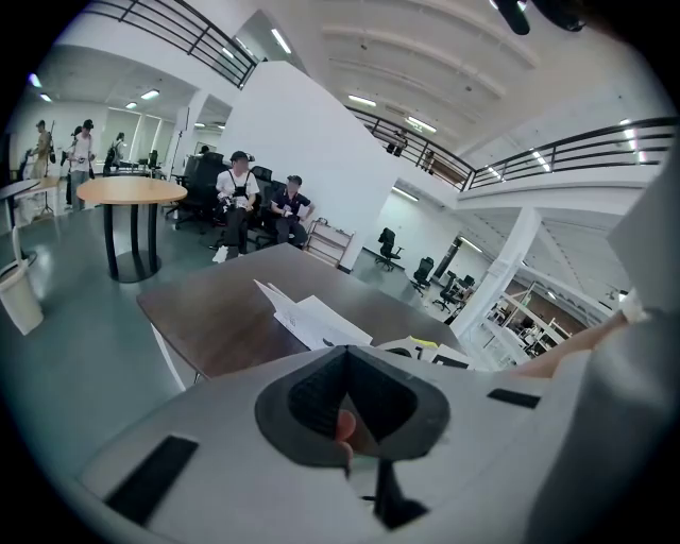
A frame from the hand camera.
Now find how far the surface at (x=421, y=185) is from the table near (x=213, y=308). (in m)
Around 4.46 metres.

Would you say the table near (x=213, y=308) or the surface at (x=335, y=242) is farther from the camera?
I think the surface at (x=335, y=242).

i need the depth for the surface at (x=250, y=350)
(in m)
About 0.31 metres from the camera.

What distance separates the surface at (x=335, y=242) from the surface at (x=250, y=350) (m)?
It's about 2.48 metres.

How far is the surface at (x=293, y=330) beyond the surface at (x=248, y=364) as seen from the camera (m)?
About 0.12 metres.

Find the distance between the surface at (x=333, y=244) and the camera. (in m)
2.70 metres or so.

